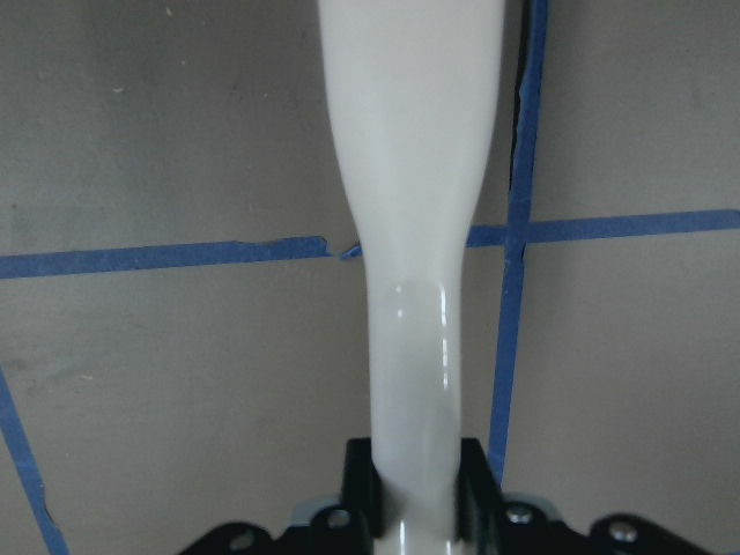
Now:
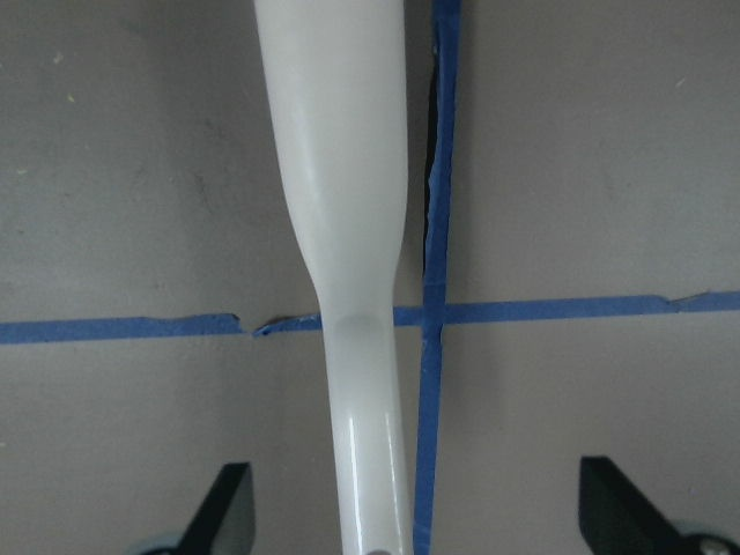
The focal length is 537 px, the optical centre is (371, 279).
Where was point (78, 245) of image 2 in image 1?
[171, 167]
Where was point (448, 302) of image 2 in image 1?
[532, 220]
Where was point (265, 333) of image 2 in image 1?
[352, 255]
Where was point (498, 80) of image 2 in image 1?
out of view
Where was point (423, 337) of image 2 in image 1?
[506, 256]
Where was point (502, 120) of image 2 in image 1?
[593, 27]
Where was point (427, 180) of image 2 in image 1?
[517, 91]
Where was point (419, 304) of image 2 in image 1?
[503, 222]
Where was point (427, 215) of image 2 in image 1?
[516, 128]
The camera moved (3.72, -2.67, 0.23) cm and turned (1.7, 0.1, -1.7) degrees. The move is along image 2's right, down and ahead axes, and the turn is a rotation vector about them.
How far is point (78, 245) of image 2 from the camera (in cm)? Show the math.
Same point in image 1: (171, 167)
Lens distortion: small
With the camera's turn undone = (171, 167) rotated by (-1.7, -0.1, 1.7) degrees = (174, 178)
Shift in x = 174 - 78 = 96 px
Pixels from centre = 174 - 371 = -197 px
Depth = (focal length · move right - pixels from centre · move ahead) / shift = (537 · 3.72 - (-197) · 0.23) / 96 = (1997.64 - (-45.31)) / 96 = 2042.95 / 96 = 21.3 cm
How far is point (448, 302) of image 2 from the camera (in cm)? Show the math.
Same point in image 1: (532, 220)
Lens distortion: small
With the camera's turn undone = (532, 220) rotated by (-1.7, -0.1, 1.7) degrees = (532, 241)
Shift in x = 532 - 448 = 84 px
Pixels from centre = 532 - 371 = 161 px
Depth = (focal length · move right - pixels from centre · move ahead) / shift = (537 · 3.72 - 161 · 0.23) / 84 = (1997.64 - 37.03) / 84 = 1960.61 / 84 = 23.3 cm
